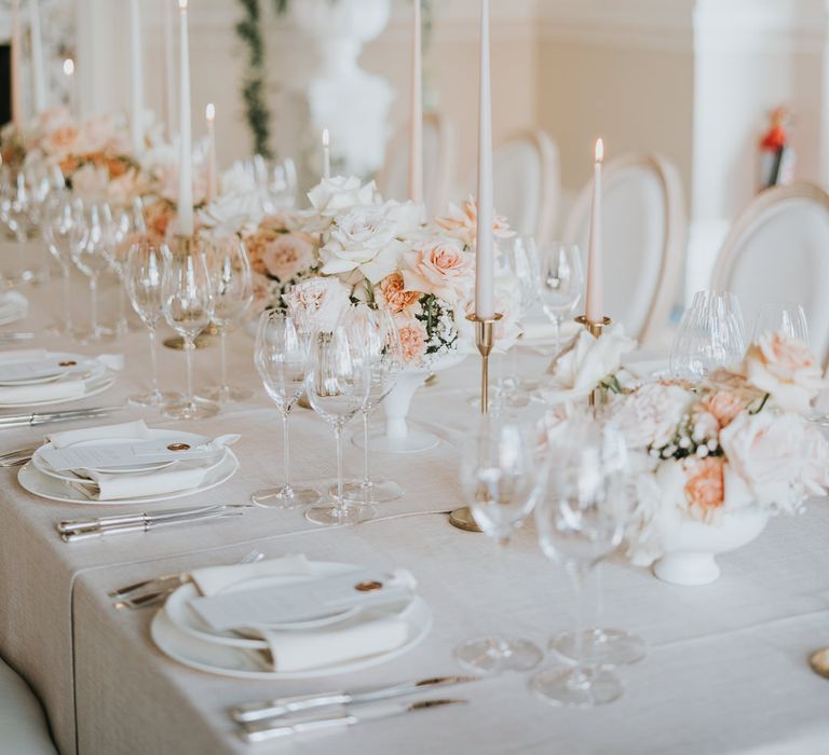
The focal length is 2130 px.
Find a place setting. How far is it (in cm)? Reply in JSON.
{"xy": [127, 464], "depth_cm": 244.4}
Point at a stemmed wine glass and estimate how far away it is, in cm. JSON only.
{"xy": [582, 545], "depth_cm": 190.2}
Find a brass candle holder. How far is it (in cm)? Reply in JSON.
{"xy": [484, 349], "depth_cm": 230.3}
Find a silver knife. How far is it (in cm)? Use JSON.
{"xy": [340, 698], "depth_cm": 187.4}
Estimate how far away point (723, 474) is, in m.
2.061
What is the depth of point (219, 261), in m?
2.852
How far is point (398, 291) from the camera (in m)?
2.545
